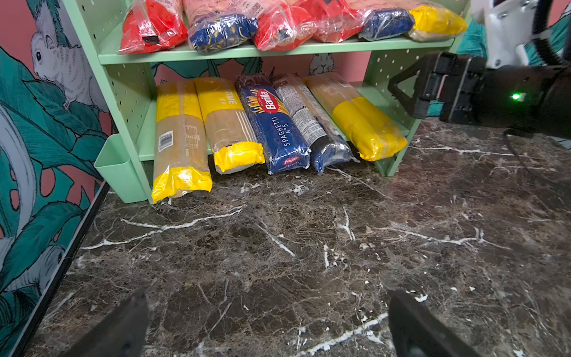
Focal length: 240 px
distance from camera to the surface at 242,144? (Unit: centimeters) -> The surface at 242,144 sits about 35.6 centimeters away.
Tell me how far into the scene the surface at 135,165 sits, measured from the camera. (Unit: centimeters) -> About 38.4 centimeters from the camera.
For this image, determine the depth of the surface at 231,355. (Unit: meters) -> Roughly 0.324 meters from the viewpoint.
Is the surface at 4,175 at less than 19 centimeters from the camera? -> No.
